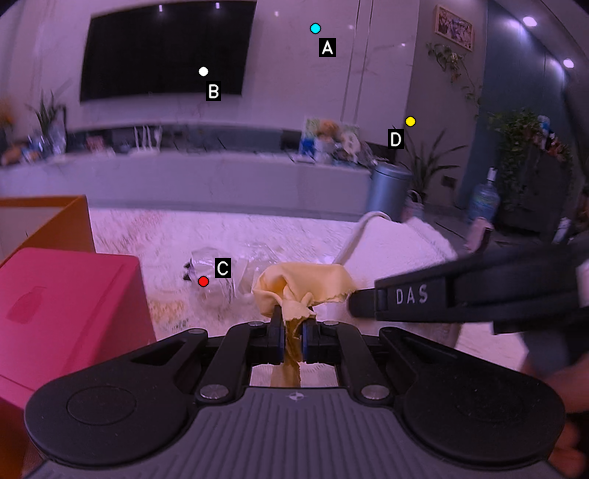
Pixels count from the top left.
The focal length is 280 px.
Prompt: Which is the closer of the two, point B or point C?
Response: Point C

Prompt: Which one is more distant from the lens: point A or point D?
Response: Point D

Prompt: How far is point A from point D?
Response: ~3ft

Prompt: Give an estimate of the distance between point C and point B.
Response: ~5ft

